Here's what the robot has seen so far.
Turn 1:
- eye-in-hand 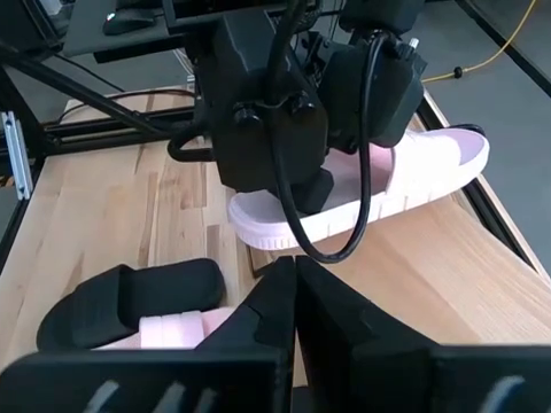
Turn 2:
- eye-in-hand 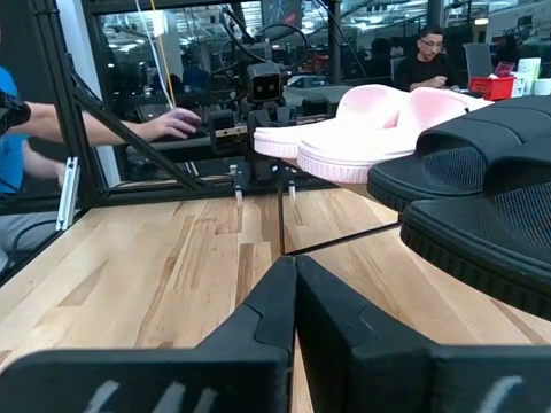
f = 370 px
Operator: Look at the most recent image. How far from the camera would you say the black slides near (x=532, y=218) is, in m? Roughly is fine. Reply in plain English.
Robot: By my estimate, the black slides near (x=532, y=218) are 0.16 m from the camera.
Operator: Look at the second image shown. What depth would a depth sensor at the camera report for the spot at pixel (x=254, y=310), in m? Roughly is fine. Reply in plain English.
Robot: The distance between the lens and the spot at pixel (x=254, y=310) is 0.07 m.
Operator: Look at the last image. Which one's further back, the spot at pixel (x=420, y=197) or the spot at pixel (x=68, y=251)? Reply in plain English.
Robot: Looking at the spot at pixel (x=420, y=197) and the spot at pixel (x=68, y=251), the one further back is the spot at pixel (x=68, y=251).
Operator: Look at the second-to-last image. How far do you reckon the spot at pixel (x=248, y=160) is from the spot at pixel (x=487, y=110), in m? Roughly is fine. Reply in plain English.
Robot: The actual distance between the spot at pixel (x=248, y=160) and the spot at pixel (x=487, y=110) is close to 2.40 m.
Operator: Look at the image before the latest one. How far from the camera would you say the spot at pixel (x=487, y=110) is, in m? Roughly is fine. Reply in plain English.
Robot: The distance from the camera to the spot at pixel (x=487, y=110) comes out to 2.18 m.
